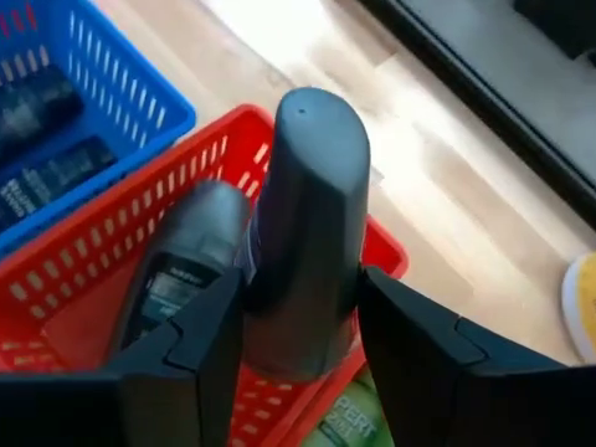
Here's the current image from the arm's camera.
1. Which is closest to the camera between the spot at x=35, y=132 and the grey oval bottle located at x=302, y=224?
the grey oval bottle located at x=302, y=224
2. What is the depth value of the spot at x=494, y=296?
~28.6 centimetres
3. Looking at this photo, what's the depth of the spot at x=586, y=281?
~28.9 centimetres
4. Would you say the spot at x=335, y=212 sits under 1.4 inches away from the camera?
no
